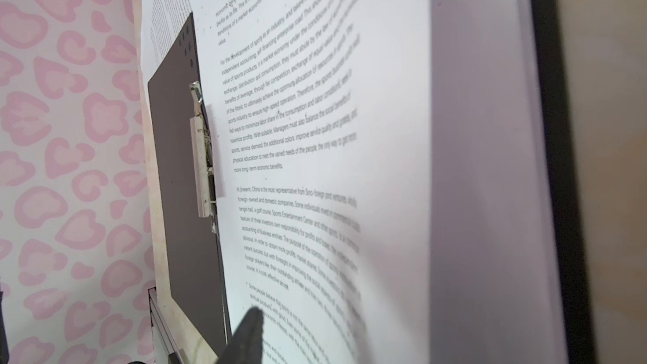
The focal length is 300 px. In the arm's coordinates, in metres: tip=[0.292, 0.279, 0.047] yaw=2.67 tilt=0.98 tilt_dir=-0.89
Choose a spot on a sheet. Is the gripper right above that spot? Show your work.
Sheet: pixel (309, 2)
Going straight down, the gripper lands at: (376, 289)
Gap right in the image: about -0.037 m
Gap up in the image: about 0.107 m
Image right, in the arm's axes = (cos(yaw), sin(yaw)) = (cos(2.67), sin(2.67)) = (-0.891, 0.454)
Image up, in the arm's axes = (-sin(yaw), cos(yaw)) = (-0.454, -0.891)
Move = gap right * image right + gap up * image up = -0.037 * (-0.891, 0.454) + 0.107 * (-0.454, -0.891) = (-0.016, -0.112) m
Goal = tip + move = (0.292, 0.279) + (-0.016, -0.112) = (0.276, 0.167) m
Length of the move = sqrt((-0.016)^2 + (-0.112)^2) = 0.113 m
Lined up (within 0.02 m)? 0.113 >= 0.02, so no
